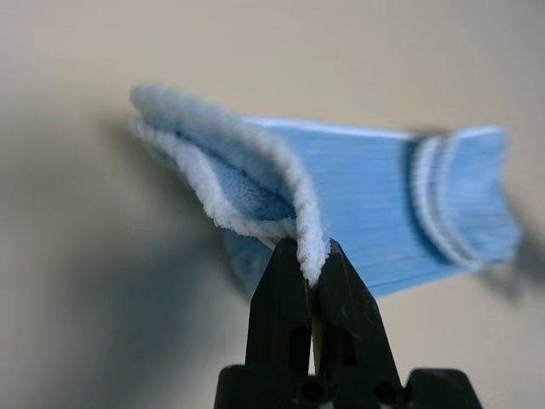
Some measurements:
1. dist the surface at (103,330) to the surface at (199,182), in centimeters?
8 cm
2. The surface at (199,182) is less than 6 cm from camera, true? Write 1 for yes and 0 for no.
0
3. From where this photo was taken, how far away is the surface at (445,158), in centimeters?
25 cm
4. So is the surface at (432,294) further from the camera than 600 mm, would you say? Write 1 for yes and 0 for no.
0
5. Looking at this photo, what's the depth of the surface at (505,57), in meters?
0.41 m
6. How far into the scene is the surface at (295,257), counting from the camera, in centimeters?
9 cm
